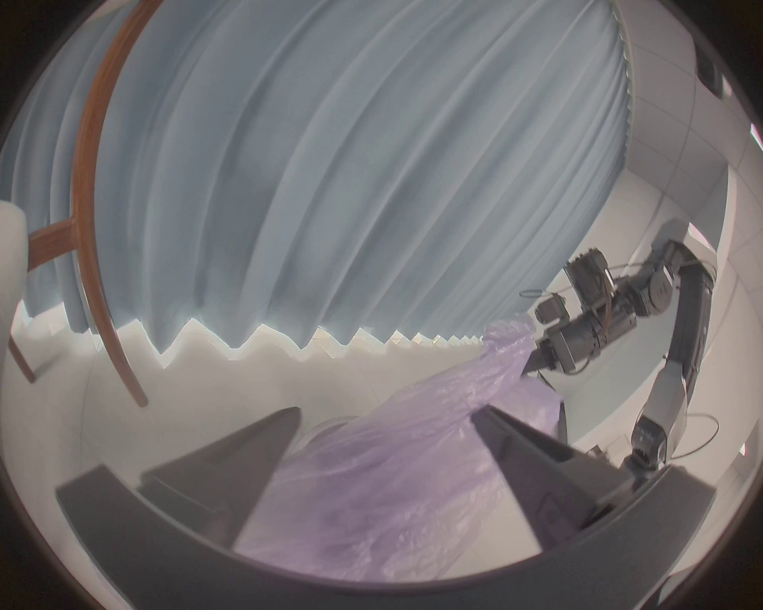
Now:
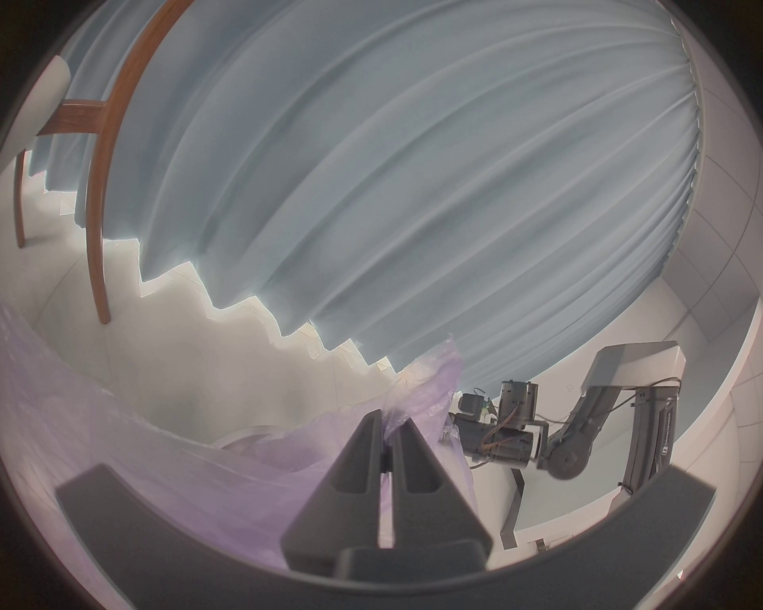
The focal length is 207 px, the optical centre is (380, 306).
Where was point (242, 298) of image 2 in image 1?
[252, 330]
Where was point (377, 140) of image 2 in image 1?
[319, 146]
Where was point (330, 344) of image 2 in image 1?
[345, 339]
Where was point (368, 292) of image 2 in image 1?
[360, 280]
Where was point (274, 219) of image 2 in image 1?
[257, 251]
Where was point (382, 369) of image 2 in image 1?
[397, 342]
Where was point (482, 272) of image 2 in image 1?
[453, 224]
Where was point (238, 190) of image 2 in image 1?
[212, 238]
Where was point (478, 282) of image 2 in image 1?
[453, 234]
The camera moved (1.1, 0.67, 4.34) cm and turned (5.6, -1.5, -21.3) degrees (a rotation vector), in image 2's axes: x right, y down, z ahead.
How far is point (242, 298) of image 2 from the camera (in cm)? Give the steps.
Match in image 1: (252, 330)
Lens distortion: too large to triangulate
Depth by eye: about 48.4 cm
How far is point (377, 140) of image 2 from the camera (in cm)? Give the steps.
Match in image 1: (319, 146)
Lens distortion: too large to triangulate
Depth by eye: about 30.2 cm
